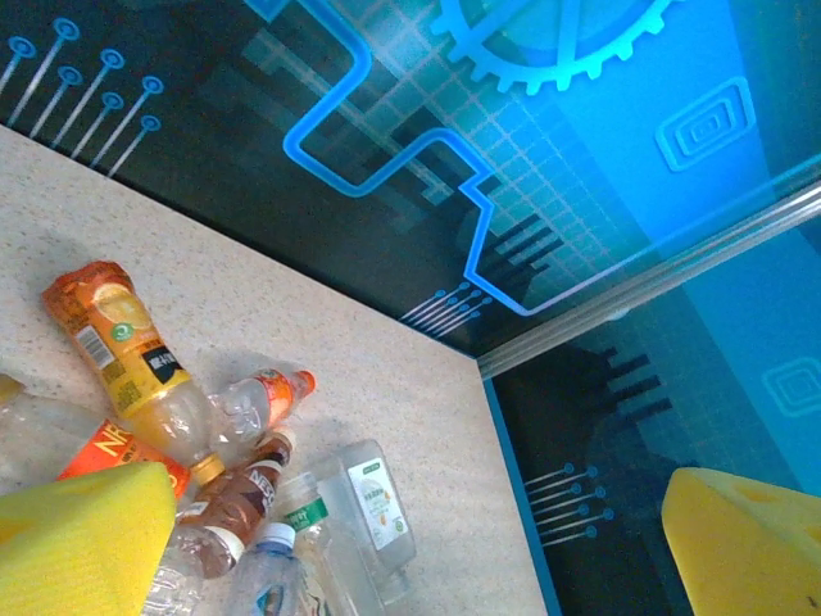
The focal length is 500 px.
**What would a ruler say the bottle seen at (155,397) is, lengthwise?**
My estimate is 0.199 m.

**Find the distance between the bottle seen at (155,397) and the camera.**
I'd estimate 0.394 m.

